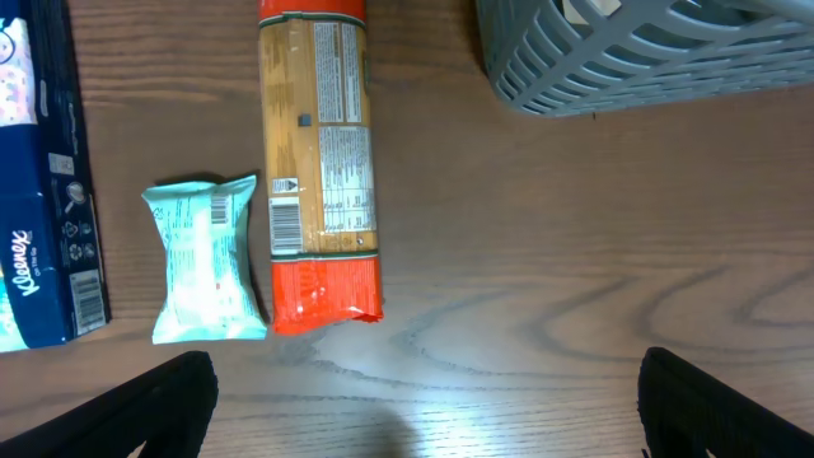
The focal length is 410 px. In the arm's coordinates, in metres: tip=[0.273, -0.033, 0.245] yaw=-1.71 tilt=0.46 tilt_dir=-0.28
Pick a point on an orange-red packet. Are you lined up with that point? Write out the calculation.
Orange-red packet: pixel (318, 166)
Spot straight below the gripper: (386, 269)
Offset right in the picture ≈ -0.053 m
Offset up in the picture ≈ 0.080 m
Picture right, in the arm's axes = (cos(yaw), sin(yaw)) = (cos(-1.71), sin(-1.71)) = (-0.139, -0.990)
Picture up, in the arm's axes = (-sin(yaw), cos(yaw)) = (0.990, -0.139)
Move = offset right × picture right + offset up × picture up = -0.053 × (-0.139, -0.990) + 0.080 × (0.990, -0.139) = (0.087, 0.041) m
Target = tip + move = (0.273, -0.033) + (0.087, 0.041) = (0.360, 0.008) m
Length of the move = √(0.087² + 0.041²) = 0.096 m
Lined up (within 0.02 m)? 0.096 ≥ 0.02, so no
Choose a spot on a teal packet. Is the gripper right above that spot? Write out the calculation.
Teal packet: pixel (207, 260)
Spot straight below the gripper: (386, 269)
Offset right in the picture ≈ -0.133 m
Offset up in the picture ≈ 0.009 m
Picture right, in the arm's axes = (cos(yaw), sin(yaw)) = (cos(-1.71), sin(-1.71)) = (-0.139, -0.990)
Picture up, in the arm's axes = (-sin(yaw), cos(yaw)) = (0.990, -0.139)
Move = offset right × picture right + offset up × picture up = -0.133 × (-0.139, -0.990) + 0.009 × (0.990, -0.139) = (0.027, 0.130) m
Target = tip + move = (0.273, -0.033) + (0.027, 0.130) = (0.300, 0.097) m
Length of the move = √(0.027² + 0.130²) = 0.133 m
Lined up (within 0.02 m)? 0.133 ≥ 0.02, so no
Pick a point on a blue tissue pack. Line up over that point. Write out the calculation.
Blue tissue pack: pixel (37, 191)
Spot straight below the gripper: (386, 269)
Offset right in the picture ≈ -0.241 m
Offset up in the picture ≈ 0.056 m
Picture right, in the arm's axes = (cos(yaw), sin(yaw)) = (cos(-1.71), sin(-1.71)) = (-0.139, -0.990)
Picture up, in the arm's axes = (-sin(yaw), cos(yaw)) = (0.990, -0.139)
Move = offset right × picture right + offset up × picture up = -0.241 × (-0.139, -0.990) + 0.056 × (0.990, -0.139) = (0.089, 0.231) m
Target = tip + move = (0.273, -0.033) + (0.089, 0.231) = (0.362, 0.198) m
Length of the move = √(0.089² + 0.231²) = 0.248 m
Lined up to begin with (within 0.02 m)? 0.248 ≥ 0.02, so no
